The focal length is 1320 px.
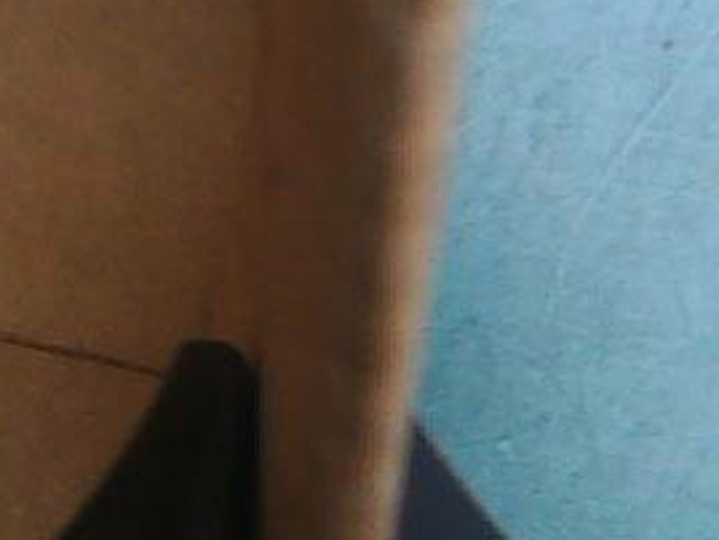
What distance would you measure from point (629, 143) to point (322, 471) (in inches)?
7.59

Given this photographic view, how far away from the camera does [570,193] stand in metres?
0.28

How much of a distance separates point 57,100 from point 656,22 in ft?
0.49

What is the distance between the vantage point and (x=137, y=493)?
93 millimetres

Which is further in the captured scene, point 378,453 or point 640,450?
point 640,450

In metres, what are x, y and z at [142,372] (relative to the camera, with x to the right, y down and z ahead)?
(-0.030, 0.014, 0.187)

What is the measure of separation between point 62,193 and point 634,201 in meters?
0.14

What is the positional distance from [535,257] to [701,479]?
54 millimetres

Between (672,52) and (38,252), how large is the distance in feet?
0.50

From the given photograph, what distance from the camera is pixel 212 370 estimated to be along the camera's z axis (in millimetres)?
113

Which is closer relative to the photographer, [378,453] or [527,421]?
[378,453]

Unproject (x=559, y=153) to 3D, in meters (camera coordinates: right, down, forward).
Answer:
(0.042, -0.024, 0.278)

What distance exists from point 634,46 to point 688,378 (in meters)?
0.07

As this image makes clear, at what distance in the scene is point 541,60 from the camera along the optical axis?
10.93 inches

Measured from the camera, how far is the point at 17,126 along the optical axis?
17.6 centimetres

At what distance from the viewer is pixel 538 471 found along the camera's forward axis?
28.1 cm

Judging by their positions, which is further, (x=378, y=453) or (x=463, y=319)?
(x=463, y=319)

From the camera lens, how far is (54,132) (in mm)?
176

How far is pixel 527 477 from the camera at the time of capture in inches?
11.05

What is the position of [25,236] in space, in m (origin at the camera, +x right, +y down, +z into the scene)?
(-0.046, -0.004, 0.181)

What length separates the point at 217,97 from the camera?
17.4cm
